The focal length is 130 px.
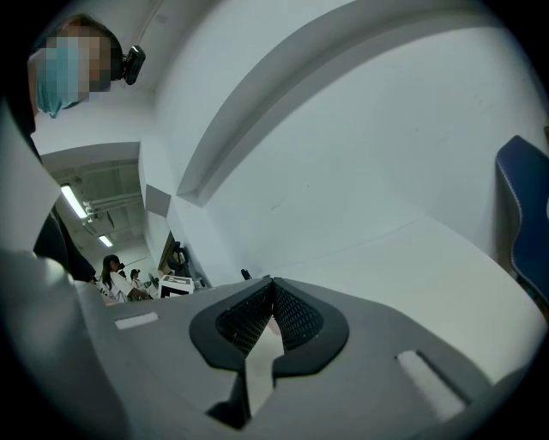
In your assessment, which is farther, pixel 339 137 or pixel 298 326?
pixel 339 137

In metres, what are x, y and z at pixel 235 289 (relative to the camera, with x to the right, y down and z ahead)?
(-0.028, 0.051, 0.080)

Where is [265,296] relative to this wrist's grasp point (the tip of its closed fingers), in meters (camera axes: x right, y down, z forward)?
(-0.001, 0.008, -0.018)

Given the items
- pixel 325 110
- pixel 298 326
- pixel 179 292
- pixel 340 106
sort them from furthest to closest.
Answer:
pixel 325 110
pixel 340 106
pixel 179 292
pixel 298 326

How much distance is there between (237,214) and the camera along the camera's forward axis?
720 millimetres

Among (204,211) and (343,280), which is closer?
(343,280)

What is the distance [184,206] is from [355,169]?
1.02 m

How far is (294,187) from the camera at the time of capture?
51.0 cm

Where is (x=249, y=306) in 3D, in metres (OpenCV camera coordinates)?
(-0.016, 0.056, 0.070)

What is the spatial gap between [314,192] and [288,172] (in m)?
0.13

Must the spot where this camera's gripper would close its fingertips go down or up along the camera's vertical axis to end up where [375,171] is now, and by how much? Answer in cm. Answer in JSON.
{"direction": "up", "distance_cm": 19.6}

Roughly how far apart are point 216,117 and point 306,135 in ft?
1.24

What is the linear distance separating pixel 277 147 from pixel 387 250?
0.56 metres

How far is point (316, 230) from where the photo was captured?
504 millimetres

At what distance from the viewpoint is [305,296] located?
0.07 m

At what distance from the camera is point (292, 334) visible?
7.0 centimetres

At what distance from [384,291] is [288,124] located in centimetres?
73.1

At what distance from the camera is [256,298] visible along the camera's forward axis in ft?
0.25

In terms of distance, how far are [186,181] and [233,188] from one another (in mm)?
354

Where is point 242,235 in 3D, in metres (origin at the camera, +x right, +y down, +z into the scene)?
(-0.196, 0.115, 0.740)

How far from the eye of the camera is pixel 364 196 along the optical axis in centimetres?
38.5

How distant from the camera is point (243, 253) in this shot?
2.550ft

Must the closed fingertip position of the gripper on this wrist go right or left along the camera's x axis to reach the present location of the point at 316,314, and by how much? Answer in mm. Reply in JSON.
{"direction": "right", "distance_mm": 28}

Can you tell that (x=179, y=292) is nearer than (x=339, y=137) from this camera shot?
Yes

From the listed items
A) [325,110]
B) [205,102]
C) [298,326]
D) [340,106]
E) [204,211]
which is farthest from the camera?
[204,211]

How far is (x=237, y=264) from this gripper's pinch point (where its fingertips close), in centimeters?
83.4

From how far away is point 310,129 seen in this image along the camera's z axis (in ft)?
1.37
